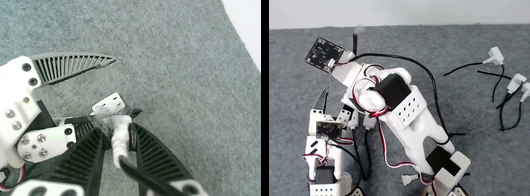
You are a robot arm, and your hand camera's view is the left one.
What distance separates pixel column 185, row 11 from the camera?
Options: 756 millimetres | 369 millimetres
369 millimetres
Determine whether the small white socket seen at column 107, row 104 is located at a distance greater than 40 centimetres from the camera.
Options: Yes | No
No
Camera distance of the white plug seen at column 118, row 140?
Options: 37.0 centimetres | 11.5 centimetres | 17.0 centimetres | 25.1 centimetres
11.5 centimetres
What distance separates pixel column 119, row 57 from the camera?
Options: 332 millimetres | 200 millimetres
332 millimetres
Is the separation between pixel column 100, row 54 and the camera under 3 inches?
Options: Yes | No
No
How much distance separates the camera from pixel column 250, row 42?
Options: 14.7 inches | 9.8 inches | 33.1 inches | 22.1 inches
14.7 inches
